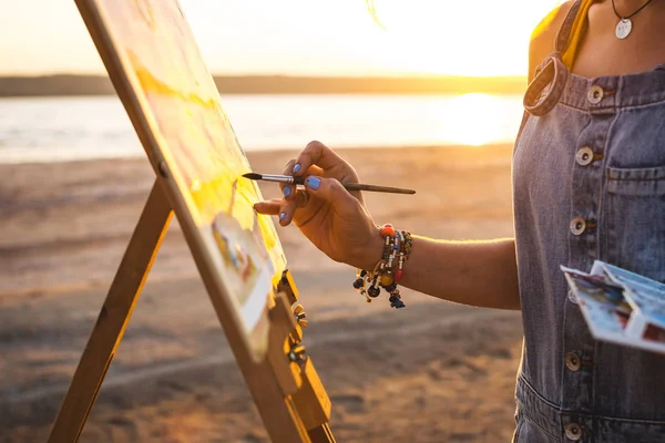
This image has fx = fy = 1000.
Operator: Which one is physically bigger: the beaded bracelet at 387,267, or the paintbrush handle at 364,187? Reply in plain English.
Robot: The paintbrush handle.
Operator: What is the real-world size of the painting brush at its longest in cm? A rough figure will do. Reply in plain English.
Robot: Roughly 17 cm.
